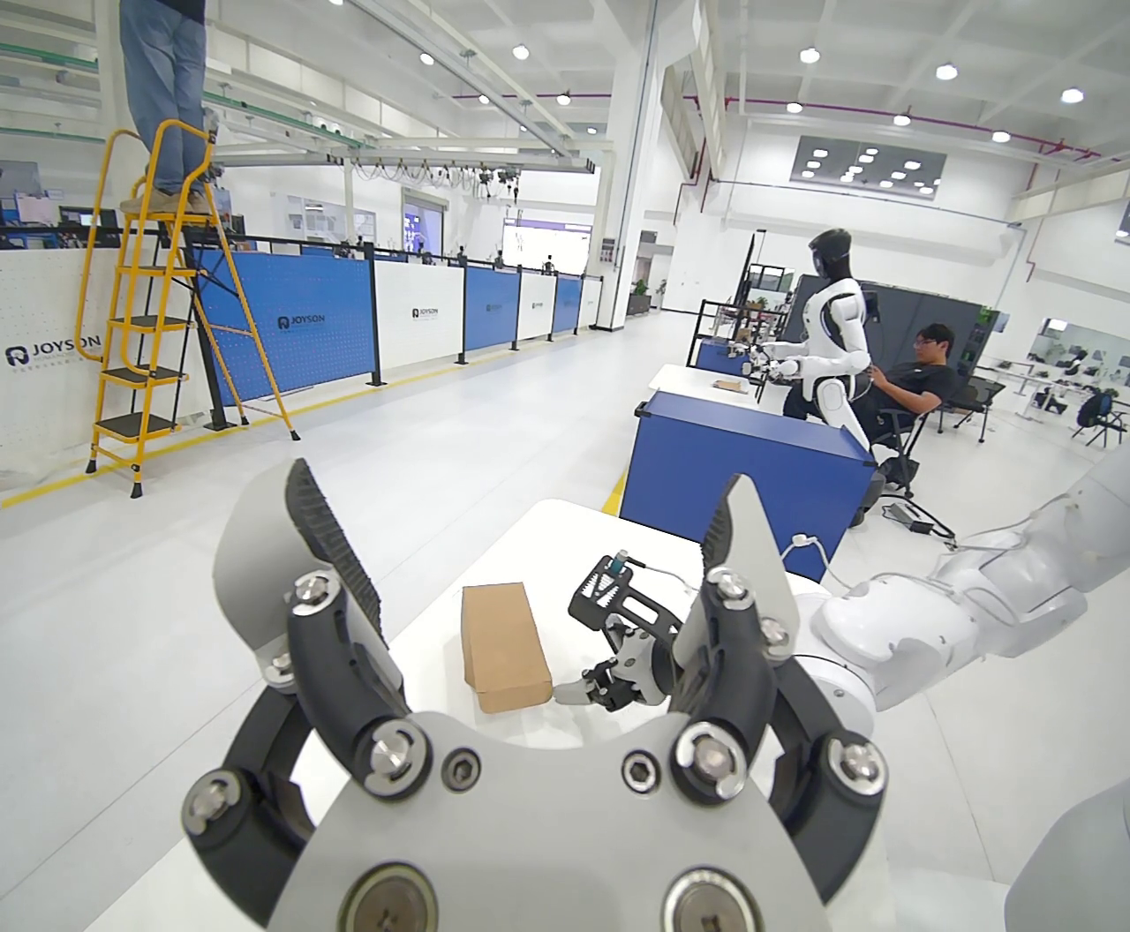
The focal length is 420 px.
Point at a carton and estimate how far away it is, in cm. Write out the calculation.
Location: (504, 642)
Opposite edges: (491, 584), (514, 710)
Size in pixels = √((514 - 491)² + (710 - 584)²) = 128 px
True size ≈ 15.5 cm
Depth = focal length × true size / size in pixels = 420 × 15.5 / 128 = 50.9 cm
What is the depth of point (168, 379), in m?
1.90
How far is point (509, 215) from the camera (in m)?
6.52
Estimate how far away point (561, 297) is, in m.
6.76
